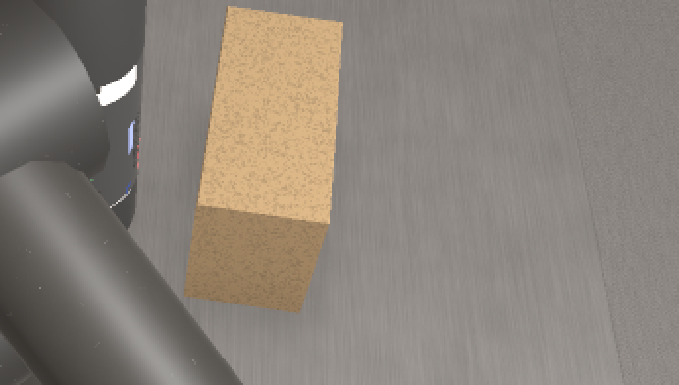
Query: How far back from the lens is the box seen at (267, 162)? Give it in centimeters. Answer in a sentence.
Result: The image puts the box seen at (267, 162) at a depth of 58.6 centimetres.
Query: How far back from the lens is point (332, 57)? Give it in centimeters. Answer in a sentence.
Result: The image puts point (332, 57) at a depth of 64.2 centimetres.
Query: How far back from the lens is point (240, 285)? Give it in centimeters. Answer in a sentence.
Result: The image puts point (240, 285) at a depth of 62.5 centimetres.
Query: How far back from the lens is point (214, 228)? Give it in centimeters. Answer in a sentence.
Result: The image puts point (214, 228) at a depth of 57.9 centimetres.
